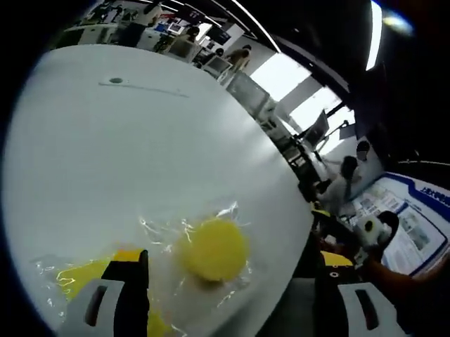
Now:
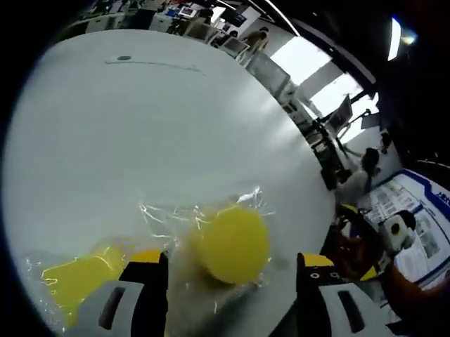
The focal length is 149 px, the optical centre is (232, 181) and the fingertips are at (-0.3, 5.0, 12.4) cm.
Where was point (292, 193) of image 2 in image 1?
[269, 206]
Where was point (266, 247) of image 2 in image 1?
[244, 253]
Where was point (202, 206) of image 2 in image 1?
[189, 219]
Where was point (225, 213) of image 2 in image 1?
[208, 224]
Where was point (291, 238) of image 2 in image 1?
[269, 245]
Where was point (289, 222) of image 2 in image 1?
[266, 231]
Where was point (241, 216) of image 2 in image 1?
[221, 227]
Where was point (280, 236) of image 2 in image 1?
[259, 243]
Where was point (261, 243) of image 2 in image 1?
[239, 249]
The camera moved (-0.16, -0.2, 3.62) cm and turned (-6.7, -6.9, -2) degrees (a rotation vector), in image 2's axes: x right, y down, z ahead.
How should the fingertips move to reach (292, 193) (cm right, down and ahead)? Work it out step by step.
Same point in image 1: (269, 206)
Lens distortion: small
Without the rotation = (269, 206) rotated by (6.7, 6.9, 2) degrees = (287, 191)
Shift in x = 287 − 292 = -5 px, too small to triangulate
Depth by eye ≈ 30.0 cm
Right of the camera ≈ 12.9 cm
Down from the camera ≈ 2.5 cm
From the fingertips = (right, down, depth) − fingertips = (12.9, 2.5, 30.0) − (-0.3, 5.0, 12.4) = (13.2, -2.5, 17.6) cm
Between the fingers? no
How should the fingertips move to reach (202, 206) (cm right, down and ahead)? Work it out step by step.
Same point in image 1: (189, 219)
Lens distortion: small
Without the rotation = (189, 219) rotated by (6.7, 6.9, 2) degrees = (208, 199)
Shift in y = 199 − 206 = -7 px, too small to triangulate
Depth by eye ≈ 16.2 cm
Right of the camera = (x − centre x) × depth / focal length = (202 − 232) × 16.2 / 149 = -3.3 cm
Down from the camera = (y − centre y) × depth / focal length = (206 − 181) × 16.2 / 149 = 2.7 cm
From the fingertips = (right, down, depth) − fingertips = (-3.3, 2.7, 16.2) − (-0.3, 5.0, 12.4) = (-3.0, -2.3, 3.8) cm
Between the fingers? no
